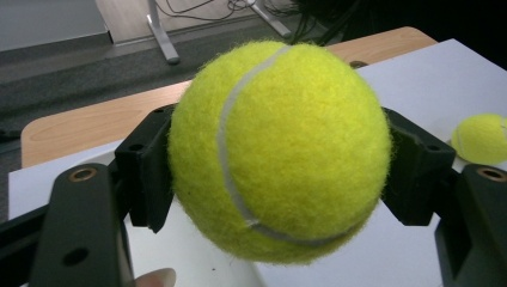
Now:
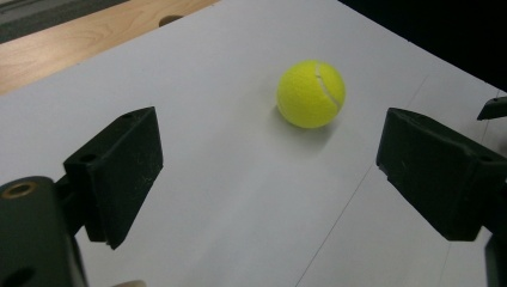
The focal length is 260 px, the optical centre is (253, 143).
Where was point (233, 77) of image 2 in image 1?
[412, 114]
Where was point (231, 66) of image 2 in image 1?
[410, 106]
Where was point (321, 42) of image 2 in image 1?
[485, 101]
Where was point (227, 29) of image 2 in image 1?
[406, 78]
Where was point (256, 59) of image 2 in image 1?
[429, 104]
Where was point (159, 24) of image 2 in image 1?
[349, 66]
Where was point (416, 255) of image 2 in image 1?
out of view
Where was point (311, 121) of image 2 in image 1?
[486, 158]
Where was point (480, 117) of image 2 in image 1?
out of view
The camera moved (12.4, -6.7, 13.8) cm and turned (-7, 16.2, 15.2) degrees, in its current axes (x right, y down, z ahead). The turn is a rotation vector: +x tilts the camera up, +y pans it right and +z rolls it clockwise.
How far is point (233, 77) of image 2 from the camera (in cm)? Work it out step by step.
In image 1: (412, 114)
Lens distortion: small
With the camera's turn undone = (412, 114) rotated by (7, -16.2, -15.2) degrees = (312, 58)
Shift in x = 312 − 233 = 79 px
Pixels from centre = 312 − 253 = 59 px
Depth = (focal length × move right − pixels from centre × move ahead) / shift = (260 × 12.4 − 59 × 13.8) / 79 = (3224 − 814.2) / 79 = 2409.8 / 79 = 30.5 cm
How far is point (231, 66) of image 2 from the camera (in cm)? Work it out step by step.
In image 1: (410, 106)
Lens distortion: small
With the camera's turn undone = (410, 106) rotated by (7, -16.2, -15.2) degrees = (309, 51)
Shift in x = 309 − 231 = 78 px
Pixels from centre = 309 − 253 = 56 px
Depth = (focal length × move right − pixels from centre × move ahead) / shift = (260 × 12.4 − 56 × 13.8) / 78 = (3224 − 772.8) / 78 = 2451.2 / 78 = 31.4 cm
